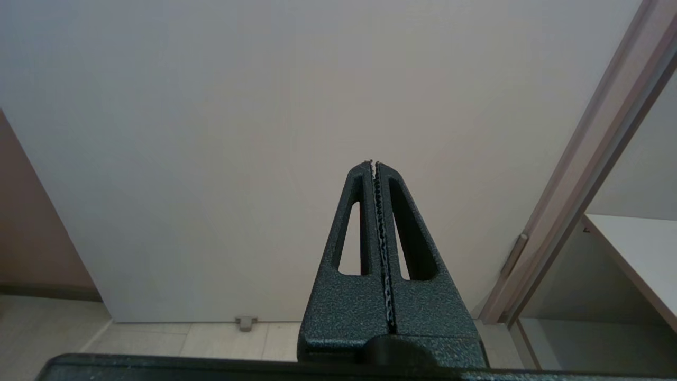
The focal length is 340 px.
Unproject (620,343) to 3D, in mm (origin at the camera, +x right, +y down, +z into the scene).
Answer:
(663, 359, 796)

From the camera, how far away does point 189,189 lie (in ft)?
2.021

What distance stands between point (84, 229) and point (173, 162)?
0.895 feet

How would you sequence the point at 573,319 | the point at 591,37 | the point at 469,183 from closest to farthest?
the point at 591,37, the point at 469,183, the point at 573,319

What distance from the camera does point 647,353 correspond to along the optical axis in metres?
0.777

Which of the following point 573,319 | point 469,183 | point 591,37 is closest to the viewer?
point 591,37

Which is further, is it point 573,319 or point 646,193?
point 573,319

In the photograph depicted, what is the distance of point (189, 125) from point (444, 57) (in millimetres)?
401

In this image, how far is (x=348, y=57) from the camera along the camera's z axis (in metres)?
0.483

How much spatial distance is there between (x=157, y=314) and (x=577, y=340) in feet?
3.372

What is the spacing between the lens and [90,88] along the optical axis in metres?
0.506

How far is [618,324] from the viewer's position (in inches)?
32.87

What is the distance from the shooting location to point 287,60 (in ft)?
1.588

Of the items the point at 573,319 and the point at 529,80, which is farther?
the point at 573,319

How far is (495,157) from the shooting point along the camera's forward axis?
1.920ft

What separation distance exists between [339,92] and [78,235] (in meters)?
0.603

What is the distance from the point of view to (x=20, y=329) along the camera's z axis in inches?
32.71

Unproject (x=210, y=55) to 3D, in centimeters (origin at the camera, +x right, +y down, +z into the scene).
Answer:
(-18.2, -19.2, 47.9)

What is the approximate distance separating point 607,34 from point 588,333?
69.8 cm

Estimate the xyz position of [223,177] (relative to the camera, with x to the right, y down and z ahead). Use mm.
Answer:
(-204, -25, 601)

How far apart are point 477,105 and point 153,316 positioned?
88.6 cm

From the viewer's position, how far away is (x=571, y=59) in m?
0.487

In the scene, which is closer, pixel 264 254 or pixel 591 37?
pixel 591 37
